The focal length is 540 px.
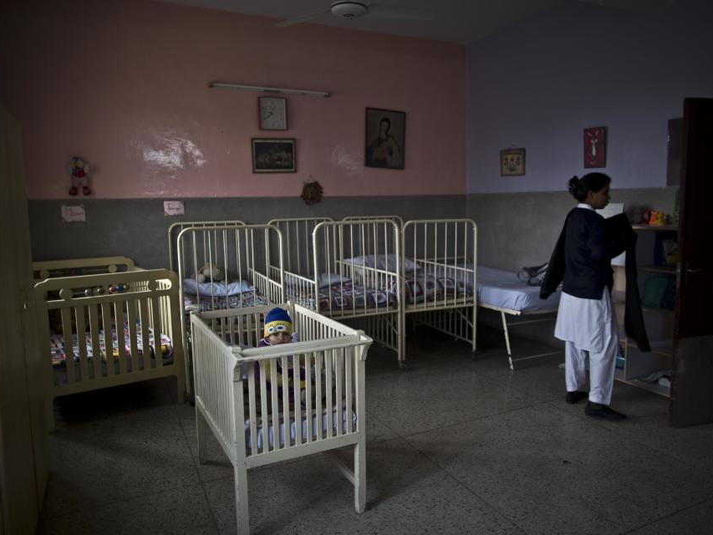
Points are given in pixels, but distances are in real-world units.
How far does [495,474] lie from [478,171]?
3944 mm

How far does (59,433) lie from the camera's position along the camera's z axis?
325cm

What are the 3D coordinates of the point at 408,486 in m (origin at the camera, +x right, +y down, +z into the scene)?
(0.25, 1.05, 2.59)

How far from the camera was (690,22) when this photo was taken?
372 centimetres

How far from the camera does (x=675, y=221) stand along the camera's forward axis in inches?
143

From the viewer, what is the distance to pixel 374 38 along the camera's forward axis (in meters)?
5.57

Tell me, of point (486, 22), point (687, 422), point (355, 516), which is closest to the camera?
point (355, 516)

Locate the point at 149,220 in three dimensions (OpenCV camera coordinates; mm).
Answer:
(-1827, -416, 4813)

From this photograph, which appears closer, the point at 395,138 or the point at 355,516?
the point at 355,516

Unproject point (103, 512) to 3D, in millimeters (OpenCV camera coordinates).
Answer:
(-1122, 1084, 2421)

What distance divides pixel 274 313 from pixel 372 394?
5.10ft

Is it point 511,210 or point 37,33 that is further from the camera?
point 511,210

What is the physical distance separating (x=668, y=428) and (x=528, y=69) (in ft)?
11.4

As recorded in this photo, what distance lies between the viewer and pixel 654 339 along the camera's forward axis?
400 centimetres

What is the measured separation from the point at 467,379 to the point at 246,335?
1.86 metres

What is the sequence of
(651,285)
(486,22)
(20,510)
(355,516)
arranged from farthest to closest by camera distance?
(486,22), (651,285), (355,516), (20,510)

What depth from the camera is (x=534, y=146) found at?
5139 millimetres

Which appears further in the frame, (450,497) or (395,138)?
(395,138)

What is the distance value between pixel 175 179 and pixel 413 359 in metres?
2.65

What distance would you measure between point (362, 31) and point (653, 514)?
15.9ft

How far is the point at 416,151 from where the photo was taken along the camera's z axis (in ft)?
19.4

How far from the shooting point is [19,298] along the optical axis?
2141 mm

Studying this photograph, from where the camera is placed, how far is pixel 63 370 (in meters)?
3.32
